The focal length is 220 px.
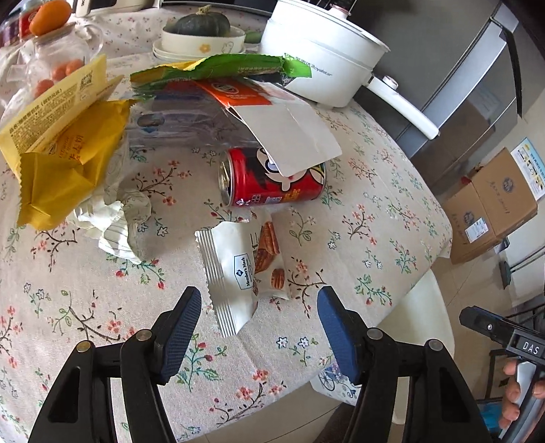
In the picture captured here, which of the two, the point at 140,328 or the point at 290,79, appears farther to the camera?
the point at 290,79

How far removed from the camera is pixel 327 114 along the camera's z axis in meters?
0.381

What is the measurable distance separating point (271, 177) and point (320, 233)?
81mm

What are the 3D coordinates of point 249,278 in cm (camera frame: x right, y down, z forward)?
(-1.3, 3.4, 12.9)

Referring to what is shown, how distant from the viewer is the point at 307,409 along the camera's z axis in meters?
0.379

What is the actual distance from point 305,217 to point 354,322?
0.151 meters

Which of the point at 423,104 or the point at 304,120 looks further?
the point at 423,104

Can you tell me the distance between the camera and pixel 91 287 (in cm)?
12.1

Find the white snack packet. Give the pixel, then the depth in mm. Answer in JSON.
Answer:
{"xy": [239, 275], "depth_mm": 127}

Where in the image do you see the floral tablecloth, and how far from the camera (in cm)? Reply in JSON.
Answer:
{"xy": [87, 297], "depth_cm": 11.6}

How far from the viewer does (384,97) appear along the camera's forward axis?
0.382 metres

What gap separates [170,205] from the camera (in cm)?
18.1

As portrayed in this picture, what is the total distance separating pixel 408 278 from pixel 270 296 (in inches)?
7.25

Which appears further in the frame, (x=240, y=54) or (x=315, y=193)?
(x=315, y=193)

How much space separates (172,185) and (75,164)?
0.343ft

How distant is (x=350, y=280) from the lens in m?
0.205

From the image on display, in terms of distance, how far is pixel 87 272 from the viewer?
125 mm

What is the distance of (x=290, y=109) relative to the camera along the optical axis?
0.195 metres

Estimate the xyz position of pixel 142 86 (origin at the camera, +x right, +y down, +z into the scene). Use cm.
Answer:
(-10.1, -10.9, 13.0)
